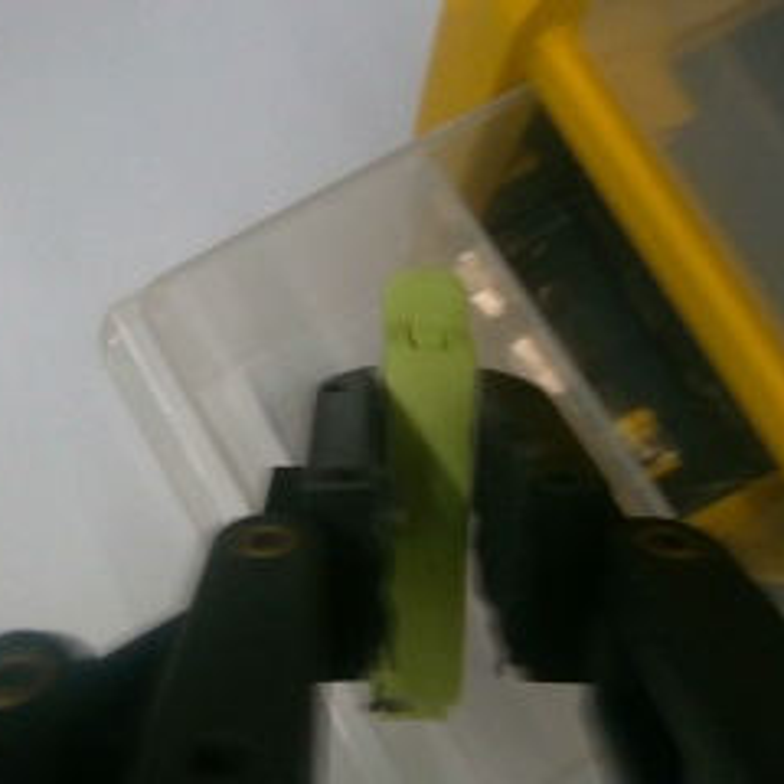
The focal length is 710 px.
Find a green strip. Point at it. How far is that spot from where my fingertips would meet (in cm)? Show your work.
Where the fingertips would meet: at (411, 432), depth ≈ 11.2 cm
Green strip: at (426, 491), depth ≈ 8.6 cm
Ahead = object depth − fingertip depth = 8.6 − 11.2 = -2.6 cm
Right of the fingertips ≈ 0.0 cm
Down from the fingertips ≈ 0.6 cm
Distance = √(ahead² + right² + down²) = √((-2.6)² + 0.0² + 0.6²) = 2.7 cm
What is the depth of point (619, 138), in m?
0.131
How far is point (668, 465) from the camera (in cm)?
22.0
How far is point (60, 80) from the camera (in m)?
0.263
